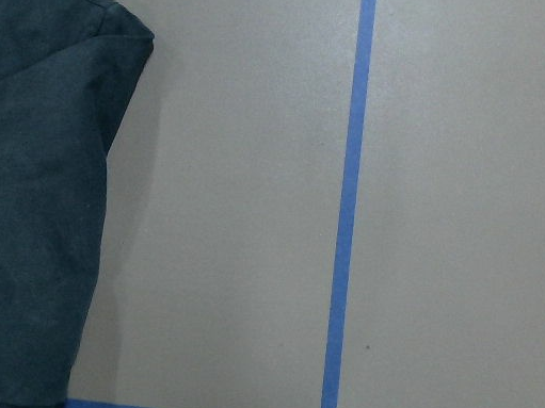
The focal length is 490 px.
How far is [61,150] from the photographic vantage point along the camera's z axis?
30.8cm

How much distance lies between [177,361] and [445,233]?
0.188m

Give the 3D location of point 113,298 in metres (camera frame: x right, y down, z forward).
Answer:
(-0.101, 0.061, 0.312)

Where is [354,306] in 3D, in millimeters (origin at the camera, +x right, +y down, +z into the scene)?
(52, 64, 313)

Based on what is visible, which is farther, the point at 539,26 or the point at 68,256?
the point at 539,26

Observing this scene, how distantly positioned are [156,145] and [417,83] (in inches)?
7.02

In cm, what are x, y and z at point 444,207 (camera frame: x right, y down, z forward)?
(11.0, 0.2, 32.2)

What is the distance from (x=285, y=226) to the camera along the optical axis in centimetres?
31.8

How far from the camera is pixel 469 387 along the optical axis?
30.9cm

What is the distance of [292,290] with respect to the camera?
0.314 metres

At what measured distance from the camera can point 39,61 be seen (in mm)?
327

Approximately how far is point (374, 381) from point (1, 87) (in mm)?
308

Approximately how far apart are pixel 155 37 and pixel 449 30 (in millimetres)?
199

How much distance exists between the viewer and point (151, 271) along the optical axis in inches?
12.37

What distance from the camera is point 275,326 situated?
1.020 feet

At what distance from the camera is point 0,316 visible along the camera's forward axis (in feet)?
0.976

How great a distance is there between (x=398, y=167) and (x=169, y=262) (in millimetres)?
161

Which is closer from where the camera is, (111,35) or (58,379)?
(58,379)

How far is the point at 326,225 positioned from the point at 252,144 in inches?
2.83

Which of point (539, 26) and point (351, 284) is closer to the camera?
point (351, 284)

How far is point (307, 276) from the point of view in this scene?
315 millimetres
